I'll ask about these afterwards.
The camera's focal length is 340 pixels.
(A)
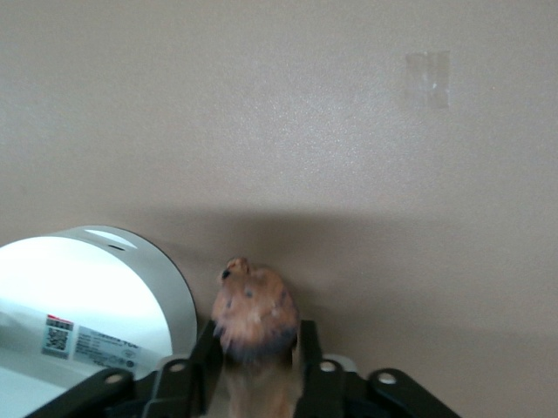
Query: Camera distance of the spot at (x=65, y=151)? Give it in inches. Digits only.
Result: 7.6
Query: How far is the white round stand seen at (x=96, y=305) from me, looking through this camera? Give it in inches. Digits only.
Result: 6.6
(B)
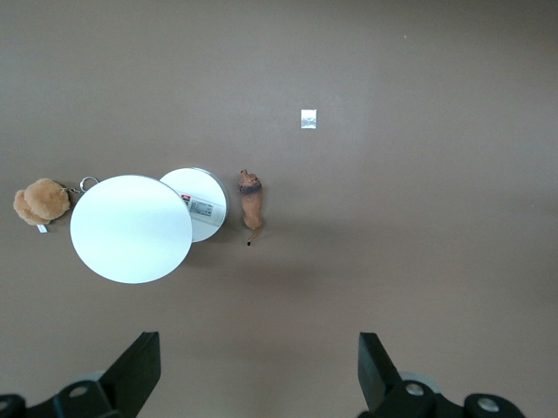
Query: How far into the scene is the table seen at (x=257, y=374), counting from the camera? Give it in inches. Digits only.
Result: 24.3
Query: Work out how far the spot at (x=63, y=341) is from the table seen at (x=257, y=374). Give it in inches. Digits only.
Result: 13.8
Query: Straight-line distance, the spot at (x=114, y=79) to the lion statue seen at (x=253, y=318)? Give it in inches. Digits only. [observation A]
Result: 6.0
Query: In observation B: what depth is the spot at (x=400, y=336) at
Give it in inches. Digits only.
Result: 24.0
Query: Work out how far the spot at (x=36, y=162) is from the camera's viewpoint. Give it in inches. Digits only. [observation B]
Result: 21.3
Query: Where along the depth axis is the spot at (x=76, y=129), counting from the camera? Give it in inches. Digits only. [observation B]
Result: 21.0
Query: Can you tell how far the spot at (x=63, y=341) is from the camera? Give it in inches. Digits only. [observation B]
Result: 23.4
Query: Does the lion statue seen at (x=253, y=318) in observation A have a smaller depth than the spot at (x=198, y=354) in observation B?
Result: yes
